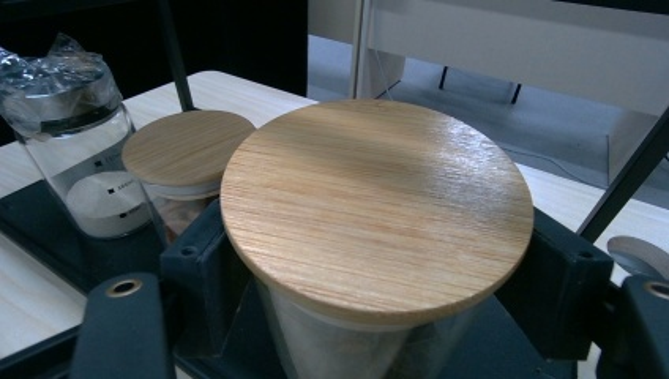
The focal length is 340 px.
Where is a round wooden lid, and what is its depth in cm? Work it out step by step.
Position in the image: (376, 207)
Edges: (223, 212), (530, 212)
Apparent size = 530 - 223 = 307 px
Real size ≈ 5.5 cm
Distance from the camera = focal length × real size / apparent size = 340 × 5.5 / 307 = 6.1 cm
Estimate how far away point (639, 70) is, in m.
1.12
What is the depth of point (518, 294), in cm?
7.5
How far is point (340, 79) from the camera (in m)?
2.12
